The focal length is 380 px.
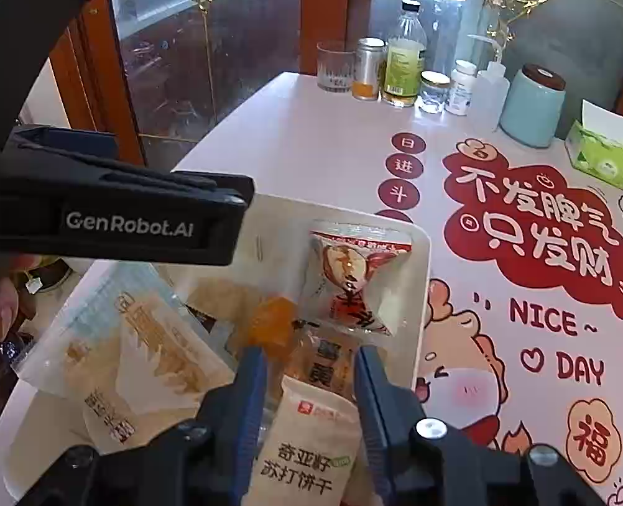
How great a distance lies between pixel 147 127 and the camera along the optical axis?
1.043 m

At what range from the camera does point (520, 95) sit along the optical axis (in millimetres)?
547

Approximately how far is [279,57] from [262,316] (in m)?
0.681

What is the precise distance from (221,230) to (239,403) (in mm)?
48

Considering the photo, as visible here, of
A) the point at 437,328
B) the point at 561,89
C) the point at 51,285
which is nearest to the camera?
the point at 437,328

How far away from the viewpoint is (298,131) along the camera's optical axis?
573 mm

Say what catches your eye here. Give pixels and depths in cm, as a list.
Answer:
- soda cracker packet [302, 470]: 20.6 cm

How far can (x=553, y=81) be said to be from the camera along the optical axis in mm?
511

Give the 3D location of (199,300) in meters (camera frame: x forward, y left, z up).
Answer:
(0.323, 0.099, -0.042)

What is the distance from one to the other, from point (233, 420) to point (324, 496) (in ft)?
0.524

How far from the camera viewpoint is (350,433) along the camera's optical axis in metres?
0.219

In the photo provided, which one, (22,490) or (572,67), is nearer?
(22,490)

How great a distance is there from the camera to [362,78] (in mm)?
635

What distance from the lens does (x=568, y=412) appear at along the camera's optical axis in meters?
0.282

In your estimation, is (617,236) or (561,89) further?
(561,89)

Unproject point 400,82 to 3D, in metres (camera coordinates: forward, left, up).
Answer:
(0.612, -0.158, 0.302)

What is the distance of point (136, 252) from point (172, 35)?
93.3 cm

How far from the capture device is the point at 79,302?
0.227m
